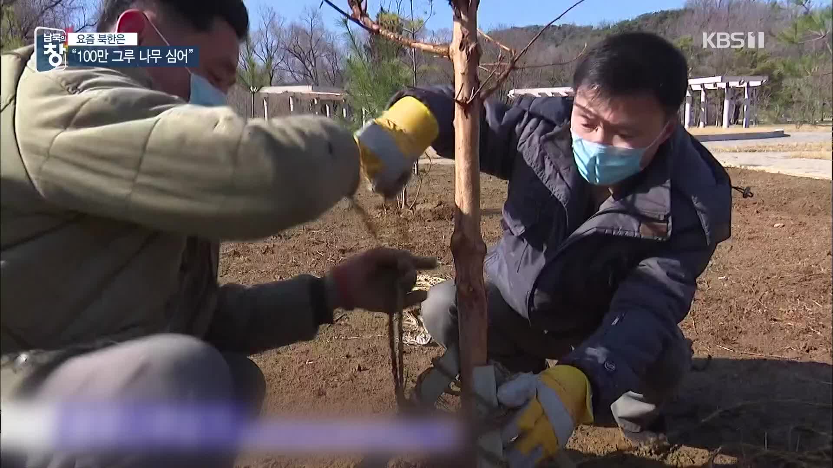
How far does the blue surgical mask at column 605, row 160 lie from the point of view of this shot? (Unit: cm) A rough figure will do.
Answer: ~135 cm.
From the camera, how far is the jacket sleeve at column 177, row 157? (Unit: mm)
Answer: ~911 mm.
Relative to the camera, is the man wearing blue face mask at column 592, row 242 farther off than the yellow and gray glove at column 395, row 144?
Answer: Yes.
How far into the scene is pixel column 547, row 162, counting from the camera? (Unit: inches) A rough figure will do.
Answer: ~57 in.
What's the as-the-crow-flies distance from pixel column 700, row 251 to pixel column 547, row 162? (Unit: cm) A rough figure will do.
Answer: ~29 cm.
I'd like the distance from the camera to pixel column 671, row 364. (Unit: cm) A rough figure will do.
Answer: ~141 cm.
